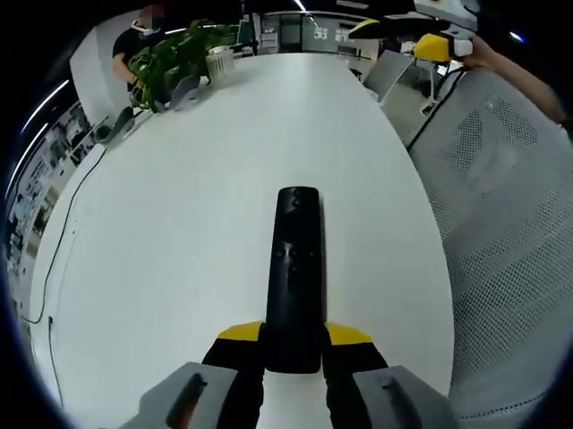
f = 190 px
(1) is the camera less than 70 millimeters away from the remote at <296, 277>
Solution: no
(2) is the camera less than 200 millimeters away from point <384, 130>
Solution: no
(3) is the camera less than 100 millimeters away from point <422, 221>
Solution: no
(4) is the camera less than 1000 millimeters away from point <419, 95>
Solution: no
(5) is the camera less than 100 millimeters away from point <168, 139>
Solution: no
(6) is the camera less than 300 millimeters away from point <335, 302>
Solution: yes
